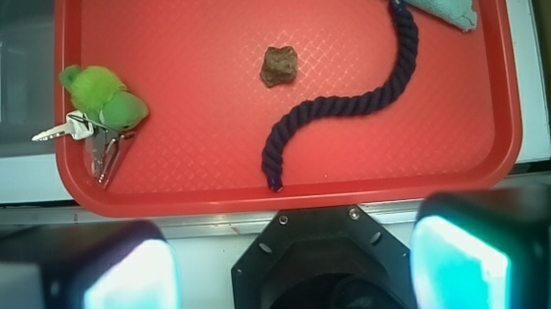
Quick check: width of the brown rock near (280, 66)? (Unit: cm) 3.1 cm wide.
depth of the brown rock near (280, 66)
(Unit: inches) I'd estimate 11.2 in.
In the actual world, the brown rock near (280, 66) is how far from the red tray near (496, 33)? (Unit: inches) My estimate is 7.9 in.
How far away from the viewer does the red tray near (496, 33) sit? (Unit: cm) About 28.8 cm.
